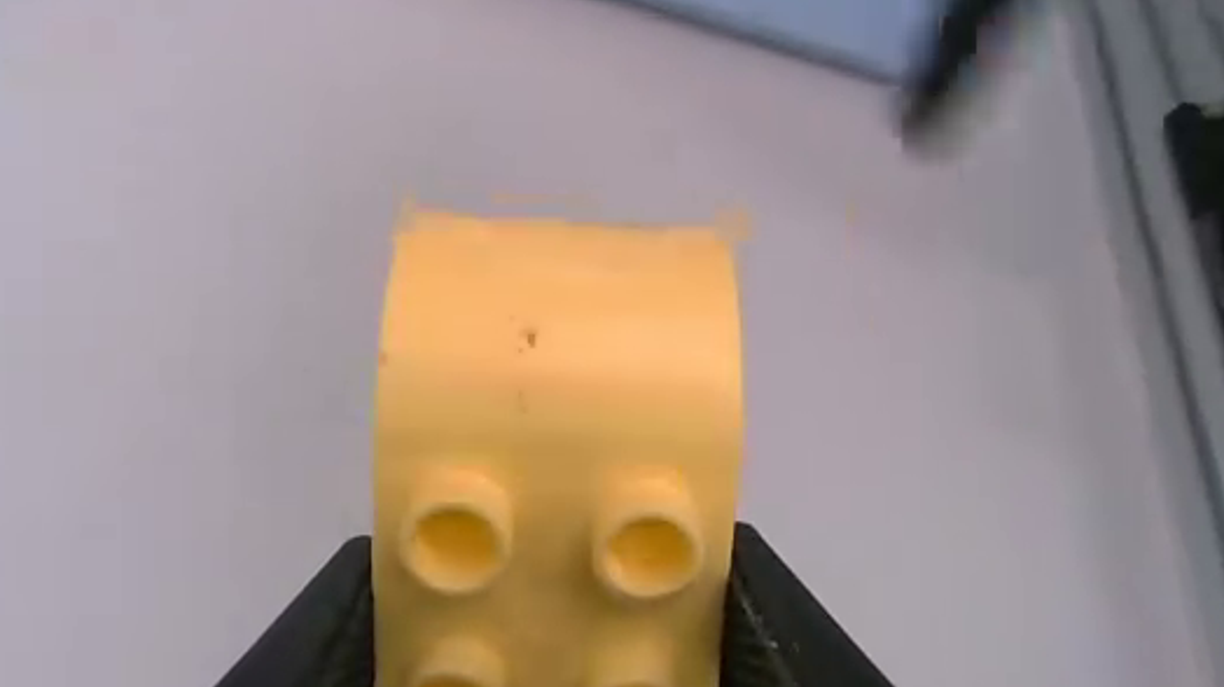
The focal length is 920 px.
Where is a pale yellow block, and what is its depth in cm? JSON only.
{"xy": [557, 475], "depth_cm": 8.3}
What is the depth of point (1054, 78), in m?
0.52
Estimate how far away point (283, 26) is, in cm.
42.4
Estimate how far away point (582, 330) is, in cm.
8.5
